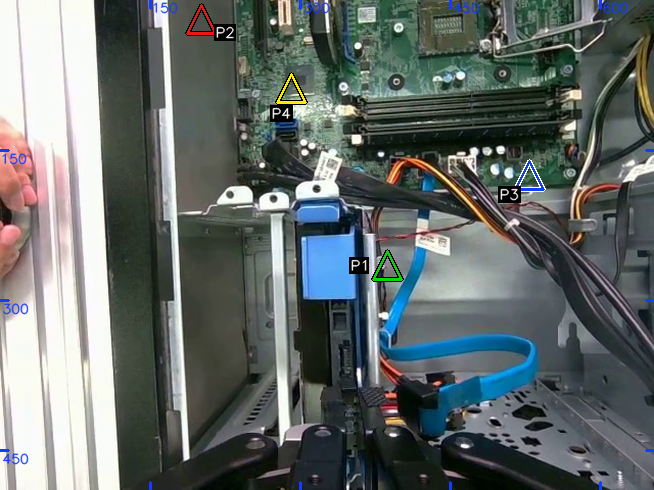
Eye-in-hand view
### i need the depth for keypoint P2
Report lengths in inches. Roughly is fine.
~10 inches

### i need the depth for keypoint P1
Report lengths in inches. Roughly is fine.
~13 inches

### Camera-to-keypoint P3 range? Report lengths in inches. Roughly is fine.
~11 inches

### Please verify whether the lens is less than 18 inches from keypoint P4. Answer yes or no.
yes

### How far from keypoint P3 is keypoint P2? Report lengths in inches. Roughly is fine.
~10 inches

